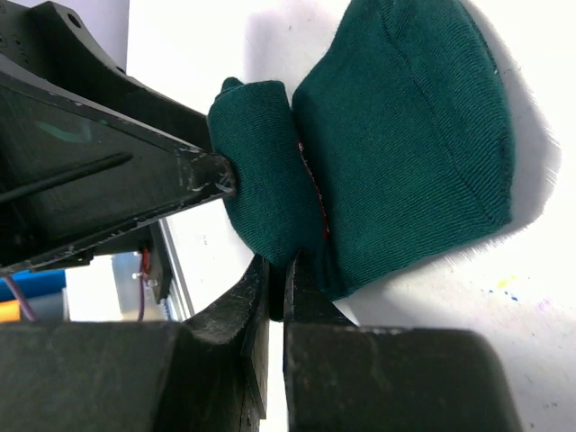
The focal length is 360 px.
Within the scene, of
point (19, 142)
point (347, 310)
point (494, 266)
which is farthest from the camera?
point (347, 310)

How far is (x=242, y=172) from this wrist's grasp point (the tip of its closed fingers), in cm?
4.2

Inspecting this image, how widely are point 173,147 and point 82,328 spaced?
92 millimetres

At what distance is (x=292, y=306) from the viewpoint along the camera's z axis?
0.282 feet

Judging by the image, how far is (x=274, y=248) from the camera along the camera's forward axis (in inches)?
4.99

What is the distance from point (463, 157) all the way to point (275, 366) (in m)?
0.070

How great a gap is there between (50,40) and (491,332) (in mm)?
218

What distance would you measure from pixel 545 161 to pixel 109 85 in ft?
0.599

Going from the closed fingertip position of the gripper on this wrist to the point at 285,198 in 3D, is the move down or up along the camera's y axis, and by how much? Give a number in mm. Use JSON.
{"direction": "up", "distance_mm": 24}

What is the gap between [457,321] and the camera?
0.335 feet

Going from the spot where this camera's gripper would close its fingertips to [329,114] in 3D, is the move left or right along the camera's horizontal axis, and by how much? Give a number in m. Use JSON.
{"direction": "right", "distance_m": 0.018}

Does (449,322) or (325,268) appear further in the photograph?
(325,268)

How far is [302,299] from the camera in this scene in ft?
0.297

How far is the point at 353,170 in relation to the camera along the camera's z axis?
0.410ft

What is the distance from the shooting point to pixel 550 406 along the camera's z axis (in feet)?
0.275

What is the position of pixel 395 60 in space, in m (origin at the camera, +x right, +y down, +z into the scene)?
(0.030, -0.047, 0.107)

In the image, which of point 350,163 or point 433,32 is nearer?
point 433,32

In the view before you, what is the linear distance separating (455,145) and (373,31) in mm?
48

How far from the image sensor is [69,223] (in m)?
0.123

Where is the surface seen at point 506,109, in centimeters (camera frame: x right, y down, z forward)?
(4.9, -2.4, 8.1)

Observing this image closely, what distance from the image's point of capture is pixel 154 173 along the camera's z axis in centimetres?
11.9

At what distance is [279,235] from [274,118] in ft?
0.142

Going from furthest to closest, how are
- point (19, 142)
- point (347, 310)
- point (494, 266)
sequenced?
point (347, 310) → point (19, 142) → point (494, 266)

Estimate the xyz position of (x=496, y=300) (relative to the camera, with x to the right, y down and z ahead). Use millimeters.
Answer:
(53, 23, 92)

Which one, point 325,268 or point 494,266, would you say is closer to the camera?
point 494,266

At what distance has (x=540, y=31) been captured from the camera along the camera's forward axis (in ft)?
0.257

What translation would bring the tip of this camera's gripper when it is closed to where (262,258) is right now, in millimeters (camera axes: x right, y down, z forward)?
(-7, -2, -22)
